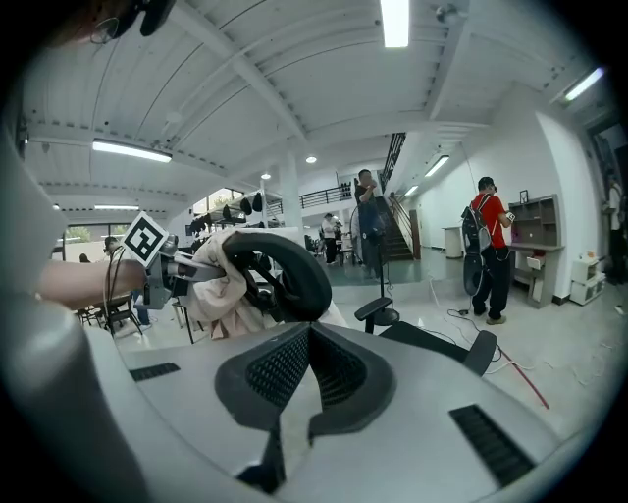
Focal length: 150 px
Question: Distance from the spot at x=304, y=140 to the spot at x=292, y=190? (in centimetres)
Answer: 84.1

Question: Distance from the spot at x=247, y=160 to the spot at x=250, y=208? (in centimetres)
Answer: 137.7

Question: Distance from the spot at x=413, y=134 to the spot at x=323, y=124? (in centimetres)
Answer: 178.4

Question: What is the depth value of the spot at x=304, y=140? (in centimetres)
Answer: 208.6

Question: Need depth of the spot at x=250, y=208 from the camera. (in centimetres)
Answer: 201.9

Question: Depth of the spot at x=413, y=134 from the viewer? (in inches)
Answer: 82.4

